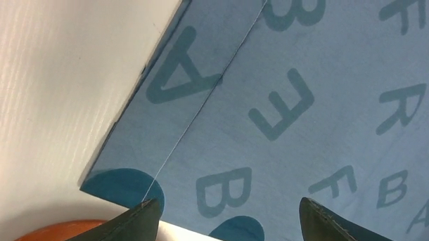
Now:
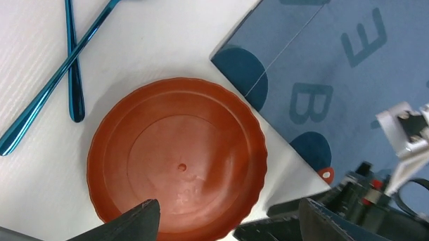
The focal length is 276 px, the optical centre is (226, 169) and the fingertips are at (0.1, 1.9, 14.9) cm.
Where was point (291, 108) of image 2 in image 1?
[200, 204]
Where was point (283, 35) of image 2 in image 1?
[166, 137]
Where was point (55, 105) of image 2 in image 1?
out of view
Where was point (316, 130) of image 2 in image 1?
[239, 214]
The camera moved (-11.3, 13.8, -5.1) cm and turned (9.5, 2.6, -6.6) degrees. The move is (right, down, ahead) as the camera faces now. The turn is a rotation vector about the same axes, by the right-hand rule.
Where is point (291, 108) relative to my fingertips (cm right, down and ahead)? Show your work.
Same point in image 1: (200, 204)
Lens distortion: small
Corrected for the turn = (200, 204) rotated by (-9.5, -2.6, 6.6) degrees = (179, 248)
Shift in y = 248 - 108 = 140 px
Pixels from centre = 248 - 169 = 79 px
Depth = (focal length * move down - pixels from centre * move ahead) / shift = (276 * 13.8 - 79 * (-5.1)) / 140 = (3808.8 - (-402.9)) / 140 = 4211.7 / 140 = 30.1 cm
Right of the camera = (x - centre x) * depth / focal length = (291 - 226) * 30.1 / 276 = 7.1 cm
Down from the camera = (y - centre y) * depth / focal length = (108 - 169) * 30.1 / 276 = -6.7 cm
Offset = (right, down, depth) - fingertips = (7.1, -6.7, 30.1) - (0.1, 1.9, 14.9) = (7.0, -8.6, 15.2) cm
Between the fingers? no
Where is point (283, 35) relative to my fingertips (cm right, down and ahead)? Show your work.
Same point in image 1: (166, 137)
Lens distortion: small
Corrected for the turn = (166, 137) rotated by (-9.5, -2.6, 6.6) degrees = (155, 175)
Shift in y = 175 - 35 = 140 px
Pixels from centre = 175 - 169 = 6 px
Depth = (focal length * move down - pixels from centre * move ahead) / shift = (276 * 13.8 - 6 * (-5.1)) / 140 = (3808.8 - (-30.6)) / 140 = 3839.4 / 140 = 27.4 cm
Right of the camera = (x - centre x) * depth / focal length = (283 - 226) * 27.4 / 276 = 5.7 cm
Down from the camera = (y - centre y) * depth / focal length = (35 - 169) * 27.4 / 276 = -13.3 cm
Offset = (right, down, depth) - fingertips = (5.7, -13.3, 27.4) - (0.1, 1.9, 14.9) = (5.6, -15.2, 12.5) cm
Between the fingers? no
